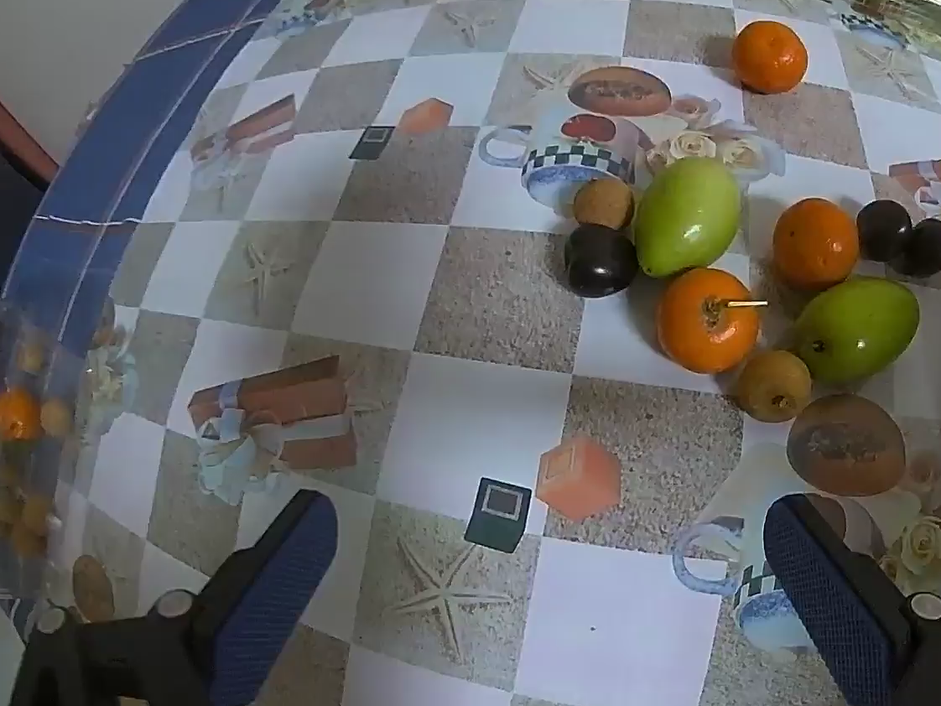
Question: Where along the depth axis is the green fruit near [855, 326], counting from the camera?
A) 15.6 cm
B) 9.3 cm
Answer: A

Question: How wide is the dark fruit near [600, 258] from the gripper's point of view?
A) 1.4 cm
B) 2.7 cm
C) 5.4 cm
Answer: B

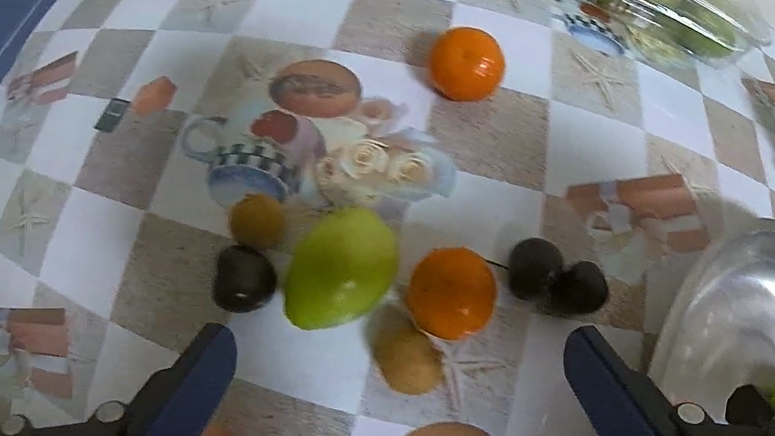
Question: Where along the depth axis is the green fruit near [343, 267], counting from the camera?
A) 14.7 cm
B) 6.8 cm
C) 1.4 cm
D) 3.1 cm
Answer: A

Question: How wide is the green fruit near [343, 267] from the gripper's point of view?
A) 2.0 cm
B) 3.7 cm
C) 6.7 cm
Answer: B

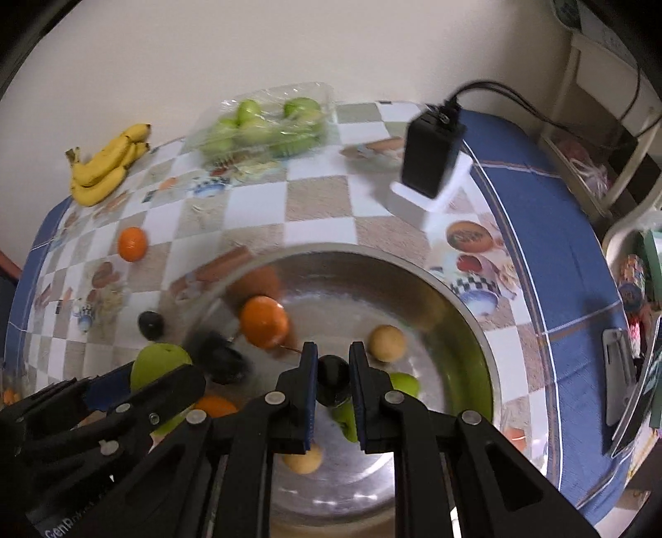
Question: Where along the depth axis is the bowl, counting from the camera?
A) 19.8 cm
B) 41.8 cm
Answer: A

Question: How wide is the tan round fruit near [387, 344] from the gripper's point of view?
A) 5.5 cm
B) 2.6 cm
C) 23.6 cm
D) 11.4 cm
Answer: B

